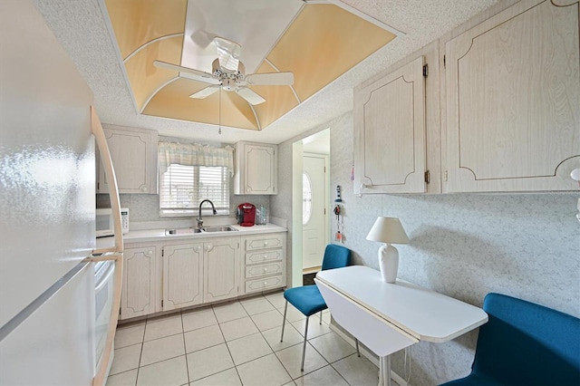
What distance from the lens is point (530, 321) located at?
1.13 meters

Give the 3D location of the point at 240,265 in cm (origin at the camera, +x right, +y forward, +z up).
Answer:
(-66, 317, -96)

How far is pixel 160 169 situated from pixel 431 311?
3.27 metres

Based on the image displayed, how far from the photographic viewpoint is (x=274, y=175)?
3756mm

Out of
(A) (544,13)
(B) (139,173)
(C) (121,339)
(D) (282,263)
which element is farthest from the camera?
(D) (282,263)

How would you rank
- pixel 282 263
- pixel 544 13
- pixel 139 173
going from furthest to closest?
1. pixel 282 263
2. pixel 139 173
3. pixel 544 13

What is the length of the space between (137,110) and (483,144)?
2.76m

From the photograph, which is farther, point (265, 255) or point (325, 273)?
point (265, 255)

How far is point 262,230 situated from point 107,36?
250 centimetres

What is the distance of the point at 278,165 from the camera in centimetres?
379

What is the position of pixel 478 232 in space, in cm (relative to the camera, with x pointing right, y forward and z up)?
(113, 141, -23)

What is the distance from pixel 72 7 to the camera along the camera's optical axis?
1.11 metres

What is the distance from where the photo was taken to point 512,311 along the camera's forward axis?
120cm

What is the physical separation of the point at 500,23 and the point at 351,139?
1376 mm

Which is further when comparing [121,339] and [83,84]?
[121,339]

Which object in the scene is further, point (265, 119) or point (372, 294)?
point (265, 119)

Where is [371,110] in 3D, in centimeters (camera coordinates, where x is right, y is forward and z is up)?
(59, 172, 60)

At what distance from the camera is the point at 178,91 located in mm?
2533

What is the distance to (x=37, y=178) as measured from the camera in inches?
18.1

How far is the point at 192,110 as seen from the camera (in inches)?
107

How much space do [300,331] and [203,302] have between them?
1.26 metres

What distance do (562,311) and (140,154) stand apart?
12.3 feet

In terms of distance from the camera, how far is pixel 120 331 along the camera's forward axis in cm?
250
